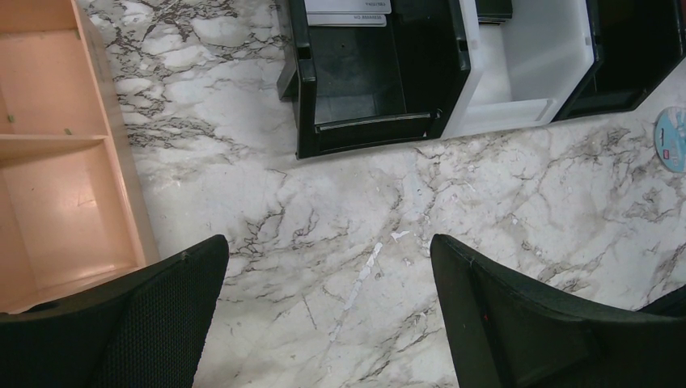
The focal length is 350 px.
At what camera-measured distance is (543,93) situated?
0.319 m

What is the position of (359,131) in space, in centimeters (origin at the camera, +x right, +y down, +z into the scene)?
(1.0, -4.9, 25.4)

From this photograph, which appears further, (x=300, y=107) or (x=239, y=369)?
(x=239, y=369)

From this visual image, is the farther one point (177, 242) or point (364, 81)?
point (364, 81)

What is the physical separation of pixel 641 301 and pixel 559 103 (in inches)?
11.03

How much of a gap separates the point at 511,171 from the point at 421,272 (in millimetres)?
140

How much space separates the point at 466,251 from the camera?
0.388 feet

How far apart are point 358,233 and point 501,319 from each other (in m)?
0.212

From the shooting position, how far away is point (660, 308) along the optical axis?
42.0 cm

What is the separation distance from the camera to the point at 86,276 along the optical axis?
209 mm

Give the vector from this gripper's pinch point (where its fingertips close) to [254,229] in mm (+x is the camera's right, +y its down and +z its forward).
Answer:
(-63, 6, 119)

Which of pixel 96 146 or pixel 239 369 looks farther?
pixel 239 369

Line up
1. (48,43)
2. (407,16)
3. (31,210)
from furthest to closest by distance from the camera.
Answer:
(407,16) → (48,43) → (31,210)

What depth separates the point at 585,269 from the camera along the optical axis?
1.252 feet

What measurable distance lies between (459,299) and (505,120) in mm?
234

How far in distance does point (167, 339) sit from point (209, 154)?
7.23 inches

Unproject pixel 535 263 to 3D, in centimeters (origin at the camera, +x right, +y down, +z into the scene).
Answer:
(19.4, 6.7, 35.8)

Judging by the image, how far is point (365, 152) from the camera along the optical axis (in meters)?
0.298

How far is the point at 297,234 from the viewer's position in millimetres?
279

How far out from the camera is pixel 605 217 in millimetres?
392

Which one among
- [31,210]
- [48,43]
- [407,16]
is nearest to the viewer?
[31,210]

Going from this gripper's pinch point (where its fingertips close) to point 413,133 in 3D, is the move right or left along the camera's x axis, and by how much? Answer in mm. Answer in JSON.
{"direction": "right", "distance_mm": 61}

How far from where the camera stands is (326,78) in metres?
0.287

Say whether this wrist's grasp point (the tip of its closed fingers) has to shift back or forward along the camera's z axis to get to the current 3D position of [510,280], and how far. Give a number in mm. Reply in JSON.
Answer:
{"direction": "back", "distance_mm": 57}

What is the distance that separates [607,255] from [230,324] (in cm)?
40.7

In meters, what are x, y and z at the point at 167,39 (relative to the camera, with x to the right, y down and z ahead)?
(-0.128, -0.114, 0.249)

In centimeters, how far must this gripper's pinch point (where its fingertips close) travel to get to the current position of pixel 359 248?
15.0
